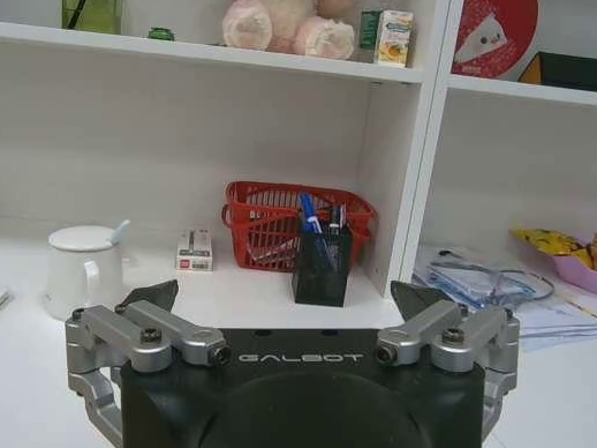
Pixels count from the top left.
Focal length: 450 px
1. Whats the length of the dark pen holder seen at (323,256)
approximately 11.4 cm
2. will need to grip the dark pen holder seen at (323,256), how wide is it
approximately 7.6 cm
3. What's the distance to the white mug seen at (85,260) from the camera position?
approximately 52.7 cm
